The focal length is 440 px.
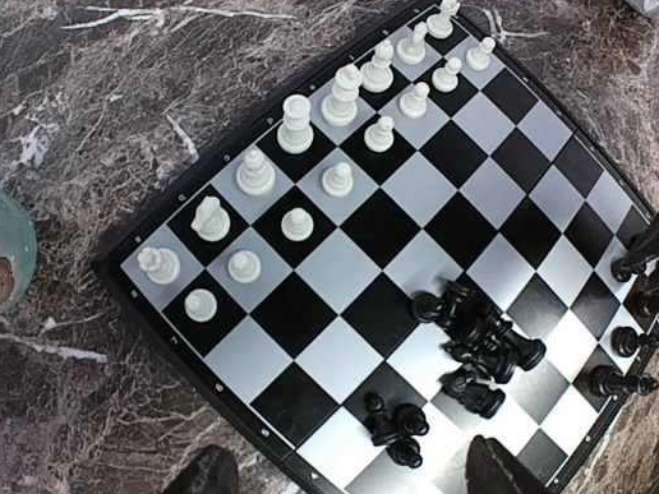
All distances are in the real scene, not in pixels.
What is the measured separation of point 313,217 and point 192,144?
0.282ft

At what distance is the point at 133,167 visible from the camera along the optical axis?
0.236 meters

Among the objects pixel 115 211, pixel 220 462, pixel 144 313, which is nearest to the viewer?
pixel 220 462

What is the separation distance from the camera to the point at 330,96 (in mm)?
227

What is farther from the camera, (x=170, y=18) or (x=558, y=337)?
(x=170, y=18)

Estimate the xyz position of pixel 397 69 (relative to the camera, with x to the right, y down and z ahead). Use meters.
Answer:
(0.040, -0.106, 0.245)

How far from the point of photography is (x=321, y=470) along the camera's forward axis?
20.1cm

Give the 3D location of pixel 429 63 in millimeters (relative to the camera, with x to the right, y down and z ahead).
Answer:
(61, -113, 248)

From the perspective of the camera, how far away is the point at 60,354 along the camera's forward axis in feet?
0.696

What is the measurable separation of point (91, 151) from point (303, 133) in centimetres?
13.2

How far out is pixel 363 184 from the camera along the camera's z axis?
0.229 m

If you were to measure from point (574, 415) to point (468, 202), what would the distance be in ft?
0.465

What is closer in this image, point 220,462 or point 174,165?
point 220,462

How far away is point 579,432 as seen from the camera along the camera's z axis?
0.705 feet

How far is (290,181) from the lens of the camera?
0.226 metres

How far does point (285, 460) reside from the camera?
0.201 meters

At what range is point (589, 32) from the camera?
29.4cm

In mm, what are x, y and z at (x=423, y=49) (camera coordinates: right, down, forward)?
(56, -120, 243)

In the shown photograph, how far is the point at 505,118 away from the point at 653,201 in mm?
147

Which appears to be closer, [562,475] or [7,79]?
[562,475]

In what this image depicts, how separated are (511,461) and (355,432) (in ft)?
0.465

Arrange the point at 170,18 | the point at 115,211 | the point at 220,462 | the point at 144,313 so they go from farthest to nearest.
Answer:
the point at 170,18, the point at 115,211, the point at 144,313, the point at 220,462

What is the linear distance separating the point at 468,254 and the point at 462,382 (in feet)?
0.222
